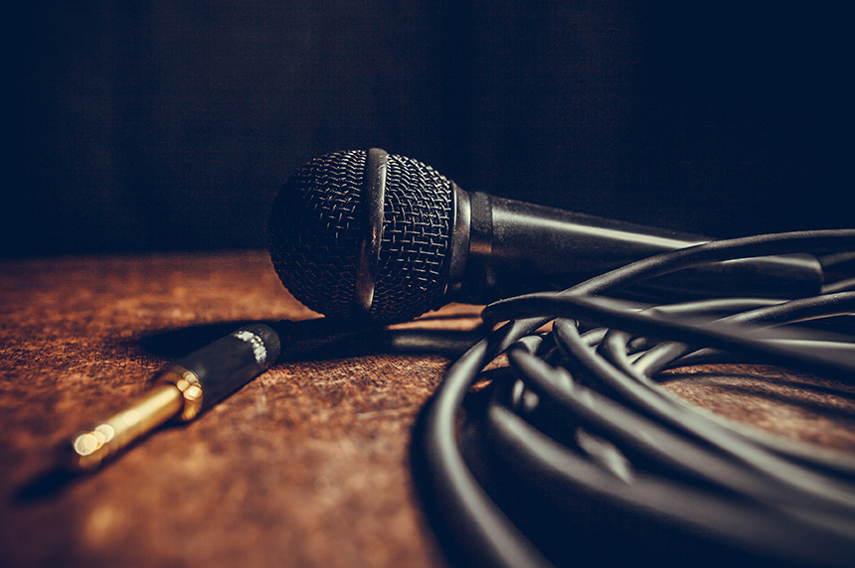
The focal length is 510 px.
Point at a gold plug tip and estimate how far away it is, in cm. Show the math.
Location: (123, 428)
Edges: (65, 465), (181, 391)
Size in the image = sqrt((181 - 65)^2 + (465 - 391)^2) = 138 px
Actual size: about 2.5 cm
Depth = focal length * actual size / size in the image = 510 * 2.5 / 138 = 9.2 cm
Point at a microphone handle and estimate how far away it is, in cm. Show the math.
Location: (595, 250)
Edges: (454, 241), (821, 280)
Size in the image = sqrt((821 - 454)^2 + (280 - 241)^2) = 369 px
Actual size: about 12.5 cm
Depth = focal length * actual size / size in the image = 510 * 12.5 / 369 = 17.3 cm
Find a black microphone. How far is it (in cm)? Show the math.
Location: (467, 243)
Edges: (272, 227), (821, 275)
Size in the image = sqrt((821 - 272)^2 + (275 - 227)^2) = 551 px
Actual size: about 16.8 cm
Depth = focal length * actual size / size in the image = 510 * 16.8 / 551 = 15.5 cm
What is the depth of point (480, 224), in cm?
16.2
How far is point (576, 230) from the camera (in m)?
0.174
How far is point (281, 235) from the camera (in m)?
0.148
